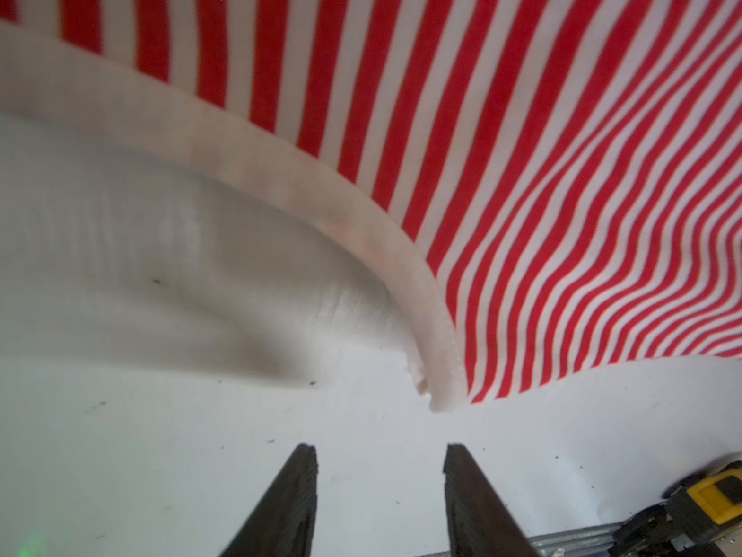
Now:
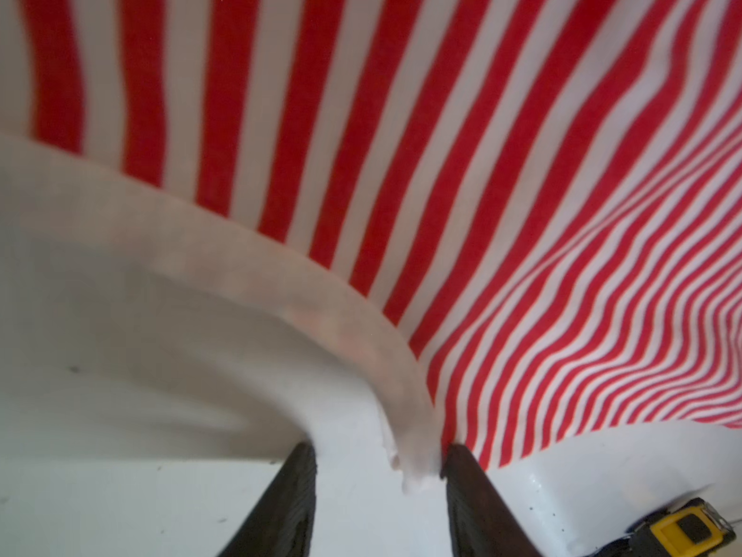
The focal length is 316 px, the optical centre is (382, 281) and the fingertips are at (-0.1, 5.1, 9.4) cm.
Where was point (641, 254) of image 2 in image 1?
[641, 171]
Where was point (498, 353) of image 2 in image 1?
[510, 275]
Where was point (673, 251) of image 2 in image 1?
[674, 169]
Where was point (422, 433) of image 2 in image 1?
[446, 354]
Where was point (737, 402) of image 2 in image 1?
out of view
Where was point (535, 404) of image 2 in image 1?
[550, 332]
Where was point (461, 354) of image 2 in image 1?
[475, 274]
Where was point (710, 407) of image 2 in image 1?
[731, 338]
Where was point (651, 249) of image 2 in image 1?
[651, 166]
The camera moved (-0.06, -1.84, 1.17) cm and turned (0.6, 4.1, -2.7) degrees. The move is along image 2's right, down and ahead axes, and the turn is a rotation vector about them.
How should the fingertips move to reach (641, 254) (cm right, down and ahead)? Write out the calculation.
Same point in image 1: (641, 171)
Lens distortion: small, but non-square pixels can throw off triangulation
Estimated depth ≈ 8.5 cm
Right of the camera = (x − centre x) × depth ÷ focal length = (641 − 382) × 8.5 ÷ 316 = 7.0 cm
Down from the camera = (y − centre y) × depth ÷ focal length = (254 − 281) × 8.5 ÷ 316 = -0.7 cm
From the fingertips = (right, down, depth) − fingertips = (7.0, -0.7, 8.5) − (-0.1, 5.1, 9.4) = (7.1, -5.8, -0.9) cm
Would closing now pinch that exact spot? no
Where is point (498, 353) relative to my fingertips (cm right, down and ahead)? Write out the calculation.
Same point in image 1: (510, 275)
Lens distortion: small
With the camera's turn undone = (510, 275) rotated by (-0.6, -4.1, 2.7) degrees = (484, 284)
Disparity in y = 284 − 353 = -69 px
Pixels from centre = 284 − 281 = 3 px
Depth = (focal length × move down − pixels from centre × move ahead) ÷ disparity = (316 × (-1.84) − 3 × 1.17) ÷ (-69) = (-581.44 − 3.51) ÷ (-69) = -584.95 ÷ (-69) = 8.5 cm
Right of the camera = (x − centre x) × depth ÷ focal length = (498 − 382) × 8.5 ÷ 316 = 3.1 cm
Down from the camera = (y − centre y) × depth ÷ focal length = (353 − 281) × 8.5 ÷ 316 = 1.9 cm
From the fingertips = (right, down, depth) − fingertips = (3.1, 1.9, 8.5) − (-0.1, 5.1, 9.4) = (3.2, -3.2, -0.9) cm
Would closing now pinch that exact spot? no
